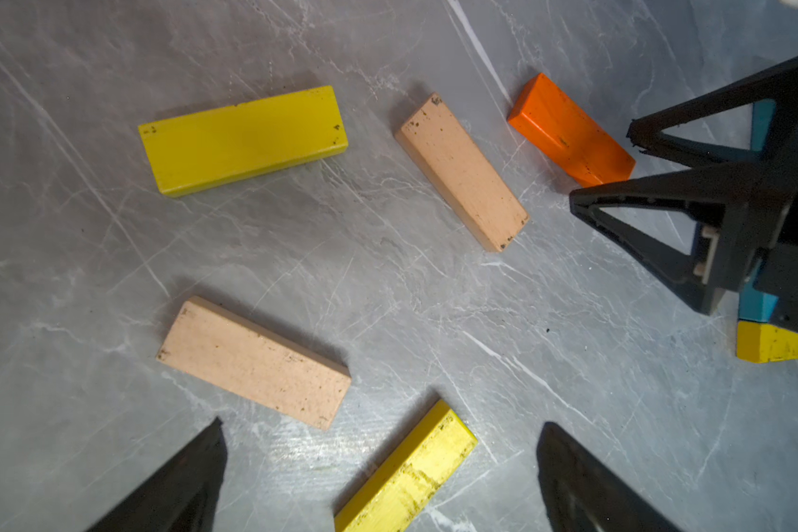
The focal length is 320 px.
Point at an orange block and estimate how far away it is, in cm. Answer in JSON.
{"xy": [548, 117], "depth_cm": 19.2}
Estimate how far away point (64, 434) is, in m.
0.149
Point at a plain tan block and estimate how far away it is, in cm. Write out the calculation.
Pixel: (218, 347)
Edge pixels: (172, 325), (339, 405)
Size in the image = sqrt((339 - 172)^2 + (405 - 325)^2) = 185 px
True size ≈ 8.9 cm
Distance = focal length * true size / size in the image = 320 * 8.9 / 185 = 15.4 cm
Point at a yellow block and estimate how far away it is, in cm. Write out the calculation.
Pixel: (215, 147)
Edge pixels: (150, 163), (339, 113)
Size in the image = sqrt((339 - 150)^2 + (163 - 113)^2) = 196 px
True size ≈ 8.9 cm
Distance = focal length * true size / size in the image = 320 * 8.9 / 196 = 14.5 cm
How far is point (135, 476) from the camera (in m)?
0.158
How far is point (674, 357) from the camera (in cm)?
24.4
